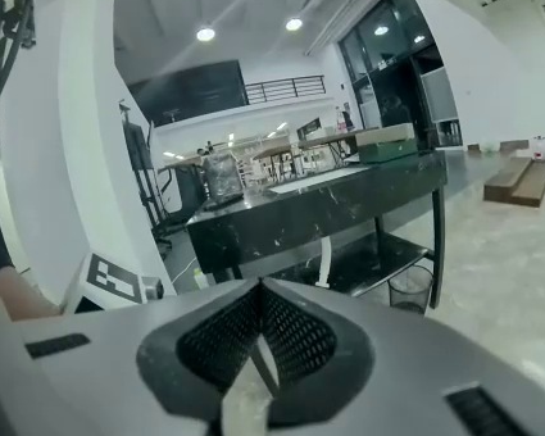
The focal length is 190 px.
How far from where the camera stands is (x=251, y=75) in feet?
16.68

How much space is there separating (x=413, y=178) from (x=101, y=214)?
123.4cm

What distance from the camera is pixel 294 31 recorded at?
4472 mm

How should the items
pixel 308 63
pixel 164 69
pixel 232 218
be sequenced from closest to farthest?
pixel 232 218 → pixel 164 69 → pixel 308 63

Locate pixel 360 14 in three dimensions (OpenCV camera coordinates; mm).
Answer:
(2721, -5759, 3462)

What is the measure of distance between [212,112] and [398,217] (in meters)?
5.77

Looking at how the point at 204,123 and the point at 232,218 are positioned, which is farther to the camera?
the point at 204,123

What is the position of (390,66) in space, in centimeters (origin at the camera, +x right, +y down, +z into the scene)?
(331.9, -398.0, 379.1)

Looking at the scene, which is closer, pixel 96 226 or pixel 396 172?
pixel 396 172

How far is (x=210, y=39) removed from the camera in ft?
13.25

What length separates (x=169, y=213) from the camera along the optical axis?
3086 millimetres

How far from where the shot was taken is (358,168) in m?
0.75

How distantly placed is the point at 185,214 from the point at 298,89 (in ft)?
17.96

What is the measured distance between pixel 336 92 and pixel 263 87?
2687mm

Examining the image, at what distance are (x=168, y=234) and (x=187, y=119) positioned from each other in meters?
4.33

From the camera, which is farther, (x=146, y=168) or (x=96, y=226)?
(x=146, y=168)

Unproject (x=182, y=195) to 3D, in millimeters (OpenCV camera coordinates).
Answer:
(-1521, -346, 3077)

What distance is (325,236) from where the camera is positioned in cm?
56.6

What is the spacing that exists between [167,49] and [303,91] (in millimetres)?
4658

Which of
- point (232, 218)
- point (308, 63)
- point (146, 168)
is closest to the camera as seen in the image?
point (232, 218)

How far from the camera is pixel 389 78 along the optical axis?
13.520 ft

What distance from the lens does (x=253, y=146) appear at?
5.81 meters

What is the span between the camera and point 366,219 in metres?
0.59
